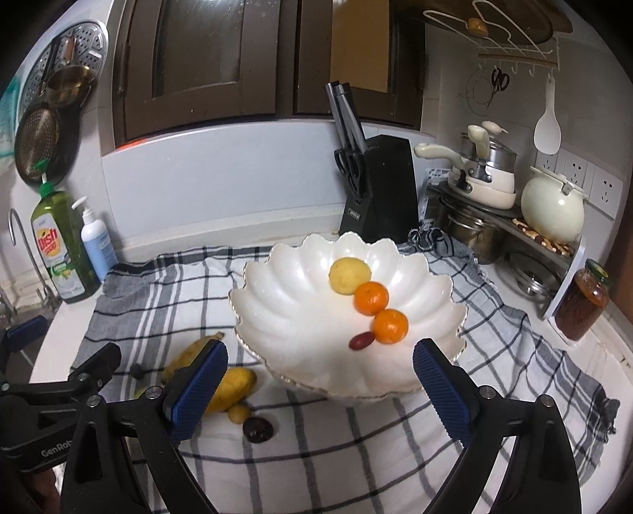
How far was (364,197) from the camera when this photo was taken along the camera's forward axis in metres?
0.446

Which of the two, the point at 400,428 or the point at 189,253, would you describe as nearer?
the point at 400,428

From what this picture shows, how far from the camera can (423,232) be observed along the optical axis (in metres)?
0.511

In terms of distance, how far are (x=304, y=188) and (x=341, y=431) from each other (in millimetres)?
453

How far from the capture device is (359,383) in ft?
0.812

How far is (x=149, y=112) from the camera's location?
1.068ft

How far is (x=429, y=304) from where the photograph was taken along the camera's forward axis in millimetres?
319

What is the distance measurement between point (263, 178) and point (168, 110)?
0.263m

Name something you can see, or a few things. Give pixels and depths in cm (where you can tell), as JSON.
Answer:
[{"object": "white scalloped bowl", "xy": [301, 293], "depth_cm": 36.6}, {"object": "red date", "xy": [361, 341], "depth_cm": 27.9}, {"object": "rack", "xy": [542, 246]}, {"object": "mango", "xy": [234, 390], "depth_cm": 20.3}, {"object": "small yellow fruit", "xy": [238, 413], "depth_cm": 20.0}, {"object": "yellow lemon", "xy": [349, 276], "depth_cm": 34.0}]

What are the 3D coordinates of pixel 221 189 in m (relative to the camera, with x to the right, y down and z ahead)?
(-0.196, -0.164, 0.441)

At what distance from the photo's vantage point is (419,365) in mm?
101

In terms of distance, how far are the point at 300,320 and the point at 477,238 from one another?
1.327 ft

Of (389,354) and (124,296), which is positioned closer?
(389,354)

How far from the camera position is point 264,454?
0.181m

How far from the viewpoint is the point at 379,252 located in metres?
0.389

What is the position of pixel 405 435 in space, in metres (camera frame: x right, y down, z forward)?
(0.088, 0.168, 0.199)

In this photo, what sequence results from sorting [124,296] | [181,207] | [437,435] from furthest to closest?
[181,207] > [124,296] > [437,435]

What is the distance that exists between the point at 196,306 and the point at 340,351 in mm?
229
